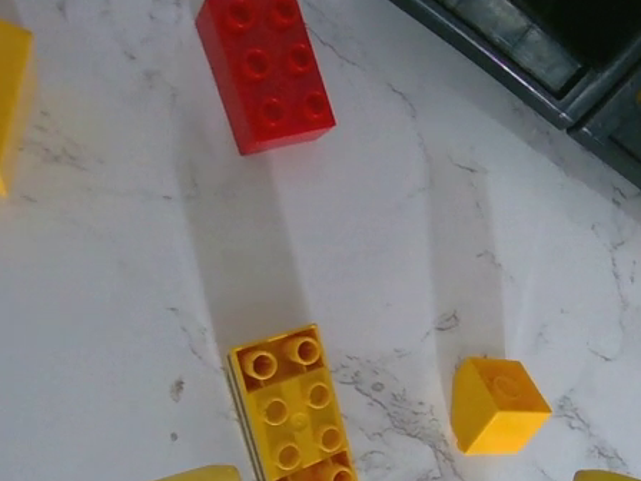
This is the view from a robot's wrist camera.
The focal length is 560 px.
> With only rightward moves allowed in the camera's view, which of the yellow cube lego located at (x=500, y=402) or the long yellow lego located at (x=292, y=421) should be moved to close the gap between them?
the long yellow lego
> If a tool must reach the long yellow lego located at (x=292, y=421) from the side facing the yellow cube lego located at (x=500, y=402), is that right or left, from the camera's view?
right
